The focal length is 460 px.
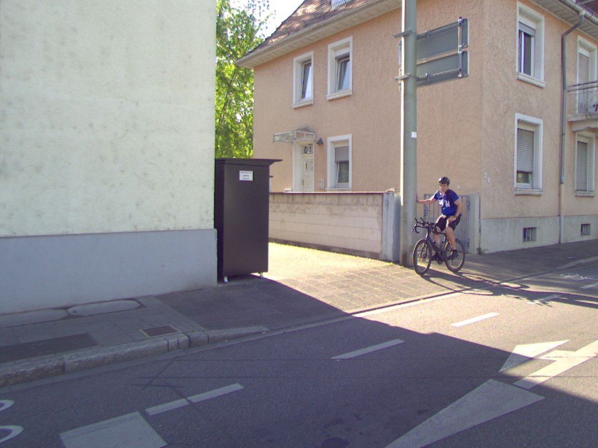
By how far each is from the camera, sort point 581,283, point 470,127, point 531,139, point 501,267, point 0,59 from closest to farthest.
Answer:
point 0,59 < point 581,283 < point 501,267 < point 470,127 < point 531,139

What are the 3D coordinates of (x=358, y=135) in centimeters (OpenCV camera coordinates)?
(204, -290, 1546)

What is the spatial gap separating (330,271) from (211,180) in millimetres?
2777

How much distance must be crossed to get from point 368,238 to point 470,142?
13.8 ft

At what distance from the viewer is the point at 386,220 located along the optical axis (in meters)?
9.93

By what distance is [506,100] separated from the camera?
12272 millimetres

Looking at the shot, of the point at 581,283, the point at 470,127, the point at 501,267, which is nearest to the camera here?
the point at 581,283

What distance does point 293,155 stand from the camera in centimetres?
1857

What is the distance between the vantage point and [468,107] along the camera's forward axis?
12046 millimetres

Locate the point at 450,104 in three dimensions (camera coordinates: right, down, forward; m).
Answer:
(4.24, -3.23, 12.48)

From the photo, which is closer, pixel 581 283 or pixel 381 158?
pixel 581 283

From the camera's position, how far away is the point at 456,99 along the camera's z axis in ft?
40.4

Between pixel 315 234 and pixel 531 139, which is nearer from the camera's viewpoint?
pixel 315 234

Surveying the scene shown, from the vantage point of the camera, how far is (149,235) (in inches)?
264

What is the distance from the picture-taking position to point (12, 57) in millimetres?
5672

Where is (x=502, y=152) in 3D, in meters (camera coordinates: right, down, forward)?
(5.64, -1.90, 12.30)

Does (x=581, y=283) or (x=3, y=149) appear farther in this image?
(x=581, y=283)

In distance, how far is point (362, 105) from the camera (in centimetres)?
1525

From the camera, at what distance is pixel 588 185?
53.3 ft

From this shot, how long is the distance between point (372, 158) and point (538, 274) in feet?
22.5

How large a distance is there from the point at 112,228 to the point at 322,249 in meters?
5.93

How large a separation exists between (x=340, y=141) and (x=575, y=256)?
27.7 feet

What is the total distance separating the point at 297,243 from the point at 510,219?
6.02 metres
